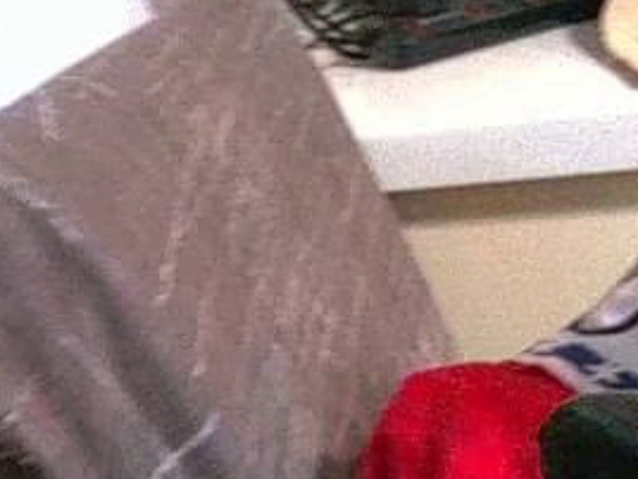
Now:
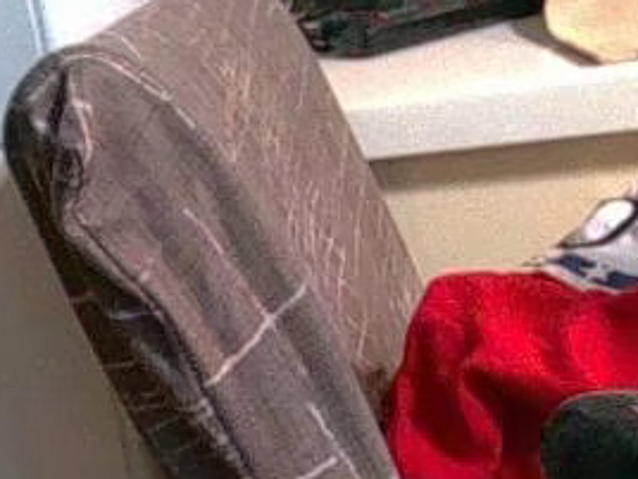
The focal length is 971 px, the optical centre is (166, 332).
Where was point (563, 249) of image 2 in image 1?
[573, 333]
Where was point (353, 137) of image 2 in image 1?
[369, 170]
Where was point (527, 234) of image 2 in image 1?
[568, 284]
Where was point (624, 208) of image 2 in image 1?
out of view
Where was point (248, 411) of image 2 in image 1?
out of view
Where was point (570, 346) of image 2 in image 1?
out of view
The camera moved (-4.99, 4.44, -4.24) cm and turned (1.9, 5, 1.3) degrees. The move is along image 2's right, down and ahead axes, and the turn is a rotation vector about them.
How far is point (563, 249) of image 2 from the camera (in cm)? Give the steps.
Match in image 1: (573, 333)
Lens distortion: small
With the camera's turn undone = (573, 333) rotated by (-1.9, -5, -1.3) degrees = (477, 357)
Disparity in y = 357 - 249 = 108 px
Pixels from centre = 357 - 332 = 25 px
Depth = (focal length * move down - pixels from centre * move ahead) / disparity = (971 * 4.44 - 25 * (-4.24)) / 108 = (4311.24 - (-106)) / 108 = 4417.24 / 108 = 40.9 cm
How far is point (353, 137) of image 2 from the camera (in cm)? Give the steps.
Match in image 1: (369, 170)
Lens distortion: small
With the camera's turn undone = (369, 170) rotated by (-1.9, -5, -1.3) degrees = (278, 201)
Disparity in x = 278 - 353 = -75 px
Pixels from centre = 278 - 166 = 112 px
Depth = (focal length * move right - pixels from centre * move ahead) / disparity = (971 * (-4.99) - 112 * (-4.24)) / (-75) = (-4845.29 - (-474.88)) / (-75) = -4370.41 / (-75) = 58.3 cm
